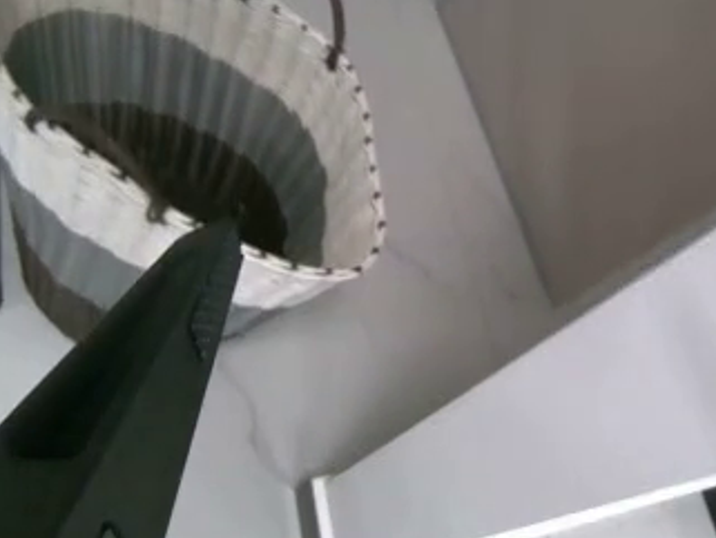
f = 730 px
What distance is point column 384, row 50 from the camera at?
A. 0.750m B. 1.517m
B. 1.517m
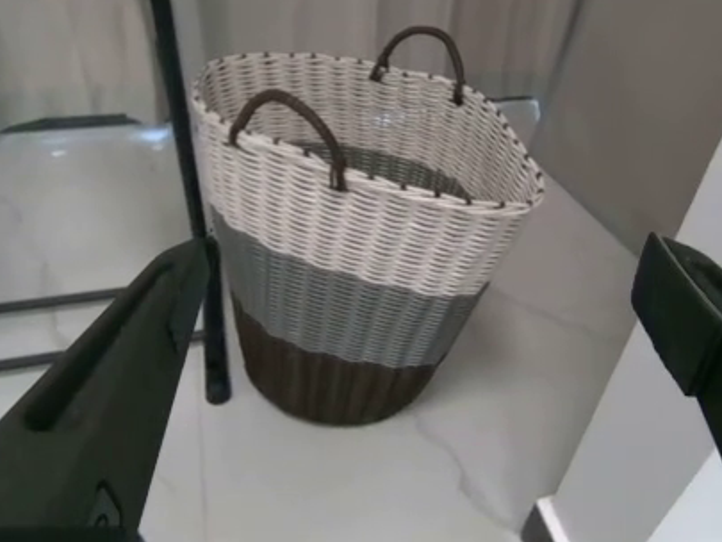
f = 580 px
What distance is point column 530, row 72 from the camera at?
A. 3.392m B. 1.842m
B. 1.842m
